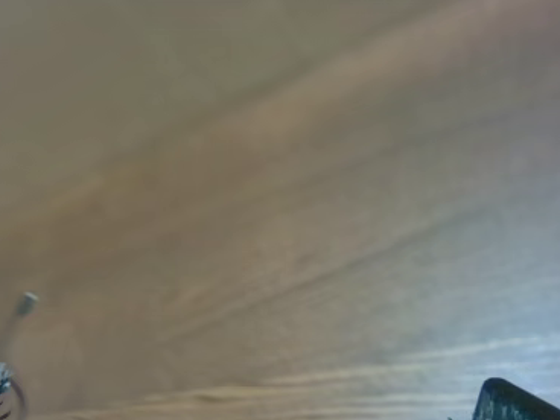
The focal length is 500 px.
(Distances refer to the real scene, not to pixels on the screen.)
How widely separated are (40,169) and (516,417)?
82.7 cm

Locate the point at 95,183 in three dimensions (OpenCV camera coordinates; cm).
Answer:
(-30.0, -4.3, 77.7)

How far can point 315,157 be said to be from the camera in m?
0.578

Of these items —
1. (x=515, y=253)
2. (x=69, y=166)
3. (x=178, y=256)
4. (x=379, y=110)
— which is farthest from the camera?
(x=69, y=166)

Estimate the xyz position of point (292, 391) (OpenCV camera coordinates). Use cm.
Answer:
(1.2, 17.7, 47.8)

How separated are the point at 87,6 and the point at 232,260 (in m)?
0.327

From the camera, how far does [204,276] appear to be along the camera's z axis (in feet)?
1.935

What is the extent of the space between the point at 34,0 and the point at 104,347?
1.390ft

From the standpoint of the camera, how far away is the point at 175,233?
64.2cm

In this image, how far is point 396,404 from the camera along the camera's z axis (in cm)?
43.0

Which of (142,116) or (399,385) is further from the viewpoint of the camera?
(142,116)

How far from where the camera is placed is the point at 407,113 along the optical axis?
541 millimetres

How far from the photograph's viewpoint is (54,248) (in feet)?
2.506

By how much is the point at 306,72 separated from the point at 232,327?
33.0cm

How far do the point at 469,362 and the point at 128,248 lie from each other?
0.456 metres

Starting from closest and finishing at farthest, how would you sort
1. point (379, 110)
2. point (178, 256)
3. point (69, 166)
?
point (379, 110)
point (178, 256)
point (69, 166)

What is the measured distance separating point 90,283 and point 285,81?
1.286 ft

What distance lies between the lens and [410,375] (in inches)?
17.07

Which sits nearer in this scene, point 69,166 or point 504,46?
point 504,46

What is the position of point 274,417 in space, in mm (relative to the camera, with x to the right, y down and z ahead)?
(-6, 202, 476)

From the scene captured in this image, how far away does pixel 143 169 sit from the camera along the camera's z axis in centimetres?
72.7

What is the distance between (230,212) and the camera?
609 mm

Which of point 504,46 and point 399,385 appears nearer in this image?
point 399,385
